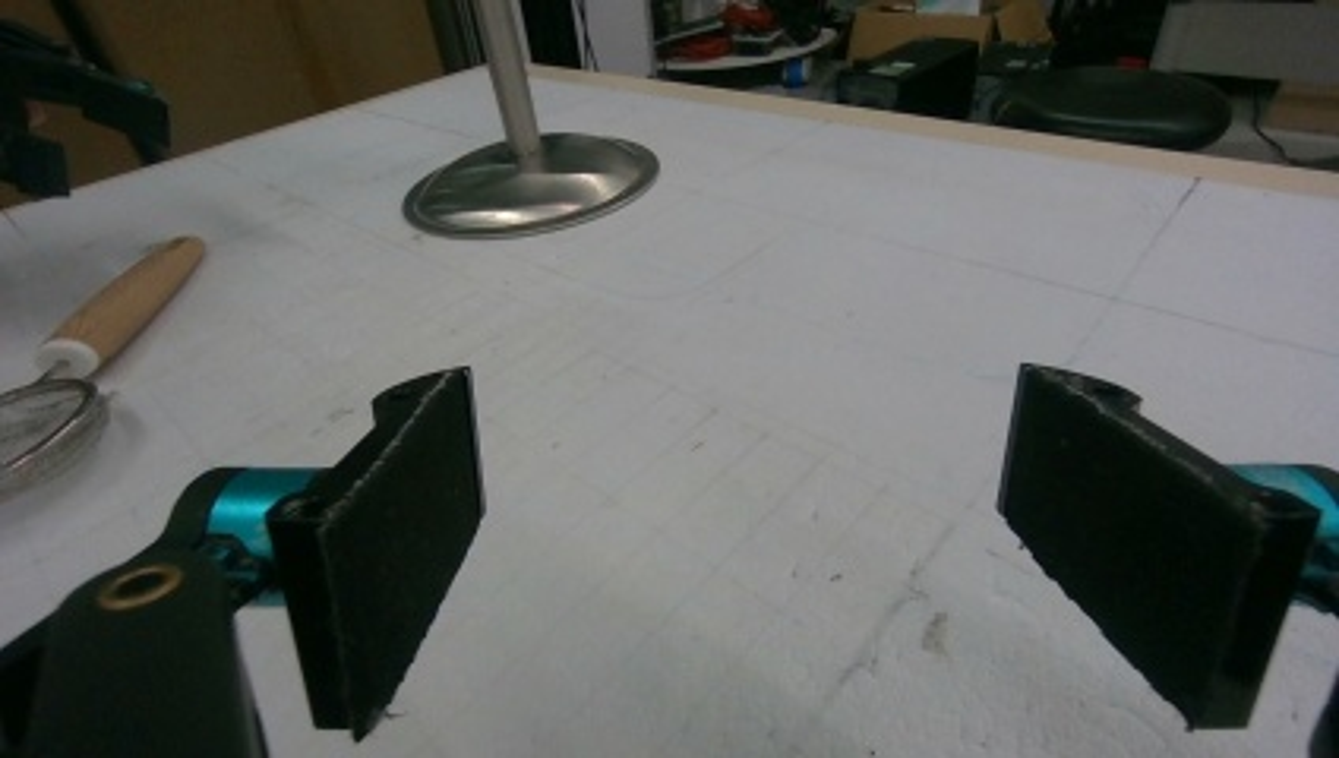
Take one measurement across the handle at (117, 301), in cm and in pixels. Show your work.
Real size ≈ 2.3 cm
Edge pixels: (104, 288), (142, 326)
Size in pixels = sqrt((142 - 104)^2 + (326 - 288)^2) = 54 px
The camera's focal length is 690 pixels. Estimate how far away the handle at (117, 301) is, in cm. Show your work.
Distance = focal length * real size / size in pixels = 690 * 2.3 / 54 = 29.4 cm
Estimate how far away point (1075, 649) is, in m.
0.15
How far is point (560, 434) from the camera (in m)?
0.22
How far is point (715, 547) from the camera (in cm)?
17.9
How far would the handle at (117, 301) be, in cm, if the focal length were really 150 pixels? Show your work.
Distance = focal length * real size / size in pixels = 150 * 2.3 / 54 = 6.4 cm
